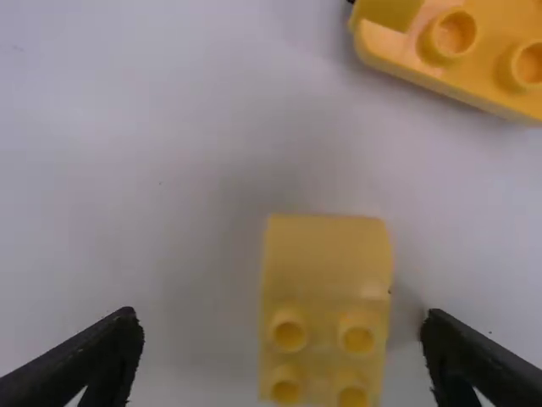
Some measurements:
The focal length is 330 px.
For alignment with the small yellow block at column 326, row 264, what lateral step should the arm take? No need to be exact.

1 cm right.

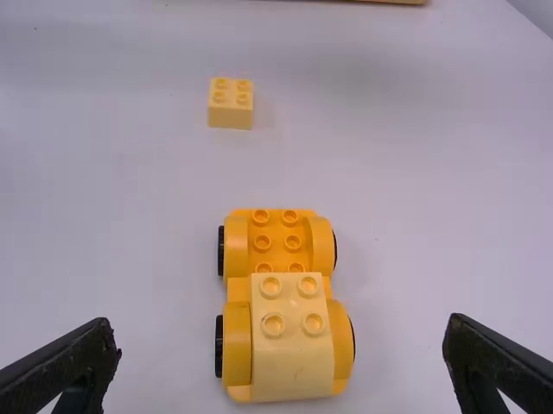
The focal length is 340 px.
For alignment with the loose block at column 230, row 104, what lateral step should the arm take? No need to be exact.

4 cm left.

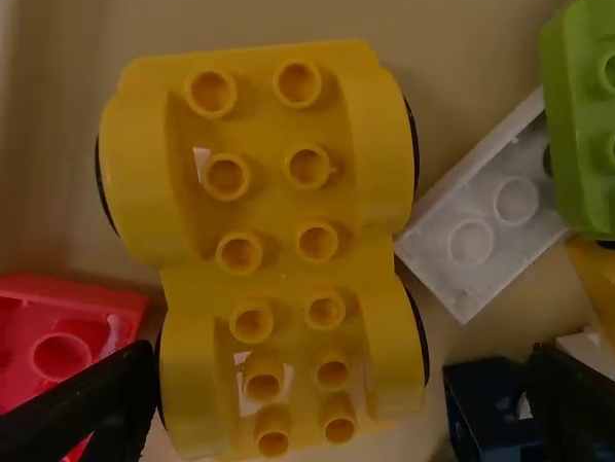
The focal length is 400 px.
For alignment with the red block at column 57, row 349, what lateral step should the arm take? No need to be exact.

6 cm left.

